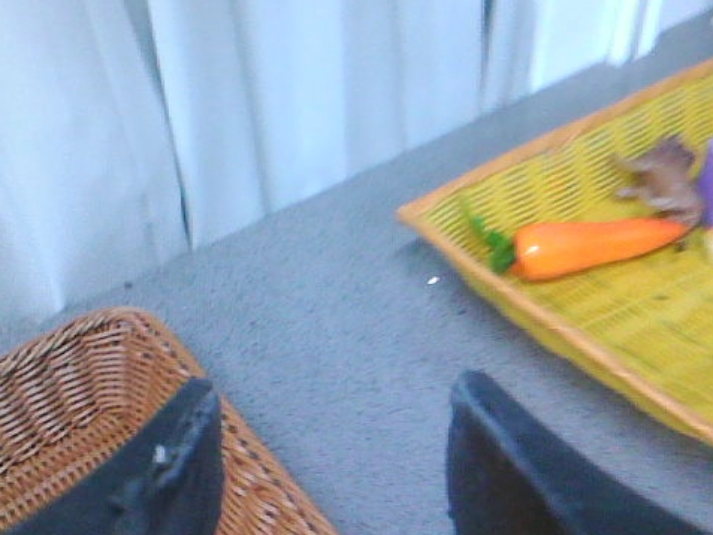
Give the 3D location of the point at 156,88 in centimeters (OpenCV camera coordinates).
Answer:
(-13.8, -12.3, 50.3)

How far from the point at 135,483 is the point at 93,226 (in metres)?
0.48

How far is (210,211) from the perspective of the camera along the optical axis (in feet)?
1.95

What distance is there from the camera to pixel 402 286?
569mm

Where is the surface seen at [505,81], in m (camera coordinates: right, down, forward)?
(0.152, -0.190, 0.758)

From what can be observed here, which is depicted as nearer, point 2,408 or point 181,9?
point 2,408

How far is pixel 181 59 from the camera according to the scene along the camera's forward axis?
500 mm

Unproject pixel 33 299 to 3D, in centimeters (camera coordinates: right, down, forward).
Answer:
(-24.2, 2.4, 54.7)

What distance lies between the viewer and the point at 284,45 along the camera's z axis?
1.863 ft

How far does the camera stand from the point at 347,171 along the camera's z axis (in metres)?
0.69

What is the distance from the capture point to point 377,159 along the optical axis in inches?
27.63

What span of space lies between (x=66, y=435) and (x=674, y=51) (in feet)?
2.50

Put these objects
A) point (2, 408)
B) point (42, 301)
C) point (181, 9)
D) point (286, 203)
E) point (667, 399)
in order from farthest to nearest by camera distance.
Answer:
point (286, 203), point (42, 301), point (181, 9), point (2, 408), point (667, 399)

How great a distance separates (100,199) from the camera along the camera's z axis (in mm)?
512

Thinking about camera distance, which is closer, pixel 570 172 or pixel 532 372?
pixel 532 372

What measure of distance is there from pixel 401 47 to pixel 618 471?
0.39 m

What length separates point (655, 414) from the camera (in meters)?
0.42

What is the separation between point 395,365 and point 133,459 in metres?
0.43

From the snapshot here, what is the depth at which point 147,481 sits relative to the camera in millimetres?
78

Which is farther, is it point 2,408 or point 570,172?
point 570,172

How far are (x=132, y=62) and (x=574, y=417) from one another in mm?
363

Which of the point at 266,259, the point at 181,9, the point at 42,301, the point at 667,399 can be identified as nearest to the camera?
the point at 667,399

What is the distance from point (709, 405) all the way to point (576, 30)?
0.46 m
